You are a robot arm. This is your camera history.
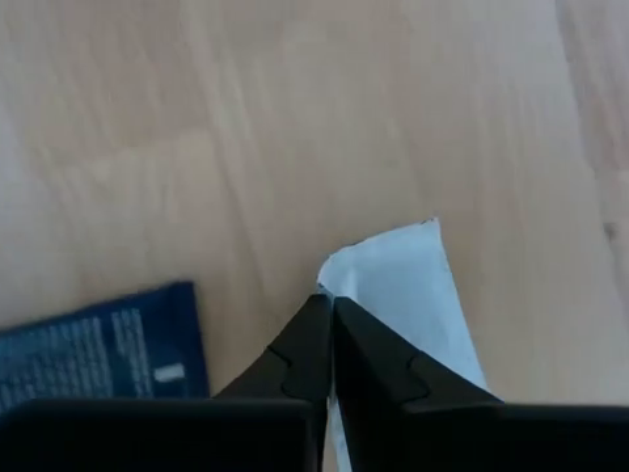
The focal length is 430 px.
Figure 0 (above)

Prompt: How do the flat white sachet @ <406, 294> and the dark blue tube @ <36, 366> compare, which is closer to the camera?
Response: dark blue tube

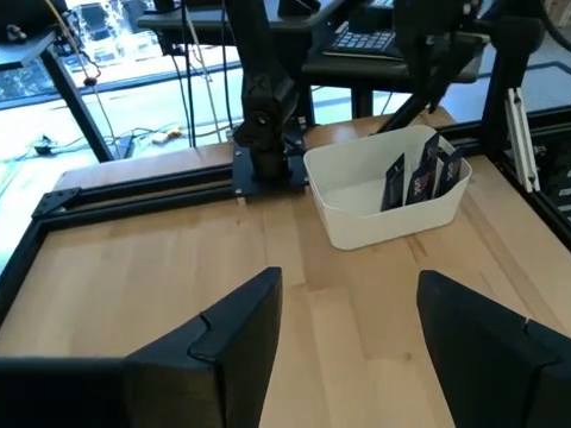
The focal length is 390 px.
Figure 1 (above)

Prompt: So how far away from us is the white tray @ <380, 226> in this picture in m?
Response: 0.484

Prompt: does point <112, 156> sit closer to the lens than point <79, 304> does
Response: no

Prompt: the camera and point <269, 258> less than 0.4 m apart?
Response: no

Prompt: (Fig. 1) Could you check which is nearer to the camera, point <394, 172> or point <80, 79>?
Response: point <394, 172>

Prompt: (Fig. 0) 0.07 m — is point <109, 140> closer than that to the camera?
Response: no

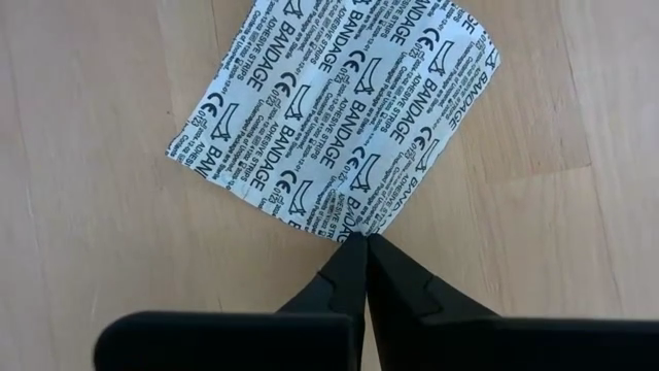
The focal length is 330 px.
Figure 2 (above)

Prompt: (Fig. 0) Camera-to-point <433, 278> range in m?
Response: 0.114

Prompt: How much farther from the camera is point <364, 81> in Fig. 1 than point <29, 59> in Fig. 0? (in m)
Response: 0.677

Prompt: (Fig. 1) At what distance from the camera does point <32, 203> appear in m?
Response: 2.203

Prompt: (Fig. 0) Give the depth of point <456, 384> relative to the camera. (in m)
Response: 0.064

